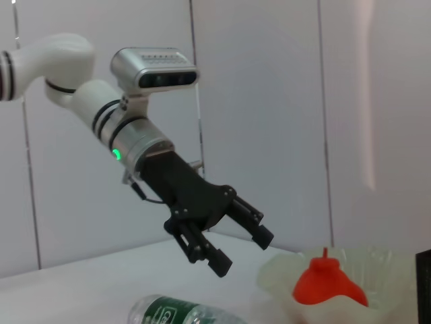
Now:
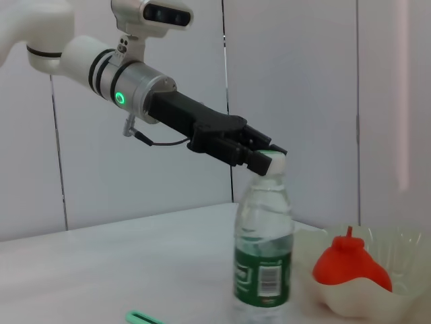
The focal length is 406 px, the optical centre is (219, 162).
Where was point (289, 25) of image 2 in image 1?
[257, 60]
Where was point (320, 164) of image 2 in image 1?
[293, 189]
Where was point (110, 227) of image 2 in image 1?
[87, 262]
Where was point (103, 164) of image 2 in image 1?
[78, 199]
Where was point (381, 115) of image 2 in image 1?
[346, 142]
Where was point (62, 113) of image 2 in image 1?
[36, 149]
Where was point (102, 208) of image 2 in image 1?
[78, 244]
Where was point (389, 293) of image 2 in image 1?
[366, 308]
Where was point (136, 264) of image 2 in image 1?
[116, 298]
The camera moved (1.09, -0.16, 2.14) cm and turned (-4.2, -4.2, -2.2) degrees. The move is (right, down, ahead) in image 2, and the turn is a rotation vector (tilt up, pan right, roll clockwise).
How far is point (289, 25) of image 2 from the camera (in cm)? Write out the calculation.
Same point in image 1: (257, 60)
Lens distortion: small
With the camera's turn undone = (257, 60) rotated by (4.2, 4.2, 2.2) degrees = (293, 29)
Parallax in x = 293 - 289 = 4 px, too small to triangulate
Estimated depth ≈ 78.7 cm
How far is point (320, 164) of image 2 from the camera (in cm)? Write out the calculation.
Same point in image 1: (293, 189)
Lens distortion: small
With the camera's turn undone = (293, 189) rotated by (4.2, 4.2, 2.2) degrees = (323, 163)
Parallax in x = 323 - 320 = 3 px, too small to triangulate
Estimated depth ≈ 76.7 cm
